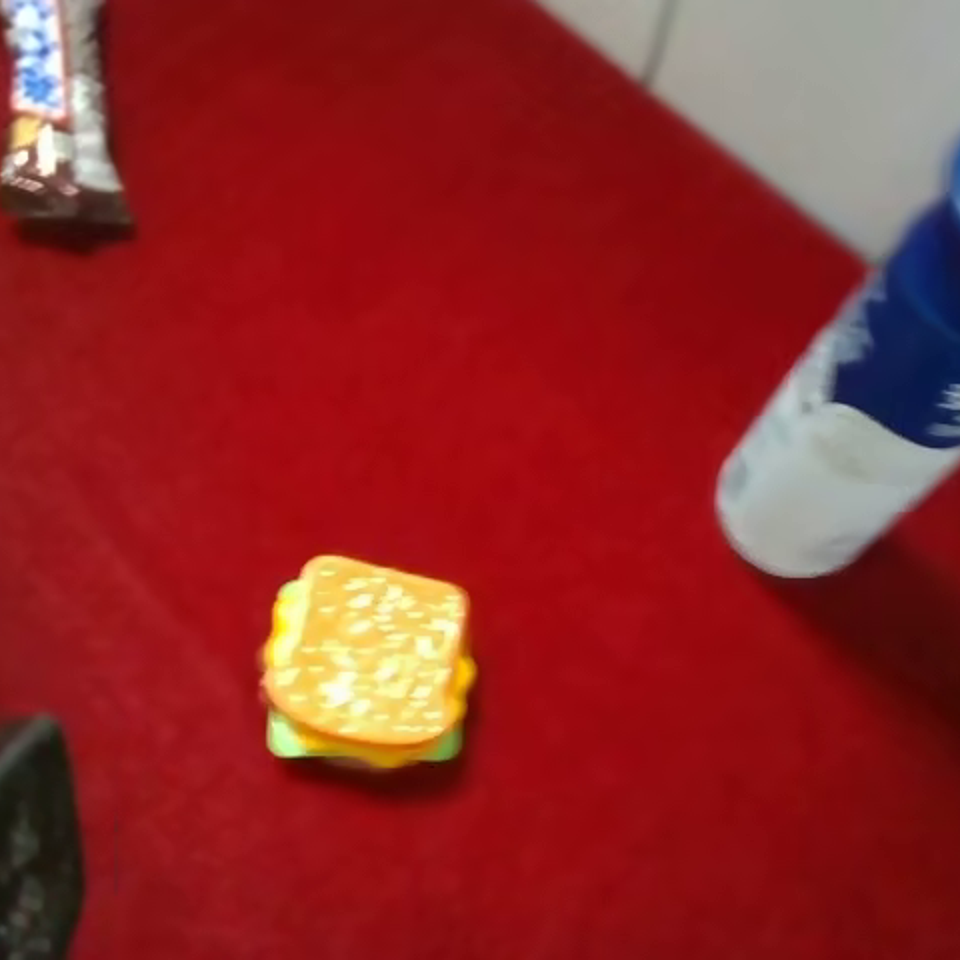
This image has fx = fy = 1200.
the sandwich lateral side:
Left
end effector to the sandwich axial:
8 inches
